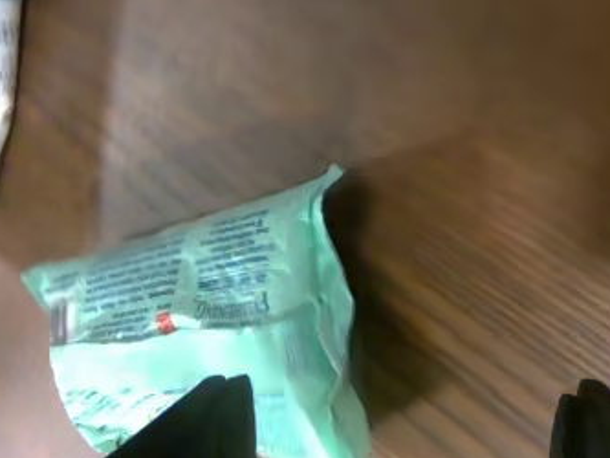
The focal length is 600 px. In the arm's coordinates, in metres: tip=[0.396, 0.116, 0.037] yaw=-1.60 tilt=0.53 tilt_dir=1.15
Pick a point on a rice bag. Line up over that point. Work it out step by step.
Rice bag: pixel (215, 299)
Where the gripper would land: (488, 315)
Error right in the picture ≈ -0.055 m
Error up in the picture ≈ 0.001 m
Picture right, in the arm's axes = (cos(yaw), sin(yaw)) = (cos(-1.60), sin(-1.60)) = (-0.029, -1.000)
Picture up, in the arm's axes = (-sin(yaw), cos(yaw)) = (1.000, -0.029)
Move = error right * picture right + error up * picture up = -0.055 * (-0.029, -1.000) + 0.001 * (1.000, -0.029) = (0.003, 0.055) m
New position = tip + move = (0.396, 0.116) + (0.003, 0.055) = (0.399, 0.171) m
Length of the move = sqrt(0.003^2 + 0.055^2) = 0.055 m
Already lined up (within 0.02 m)? 0.055 >= 0.02, so no
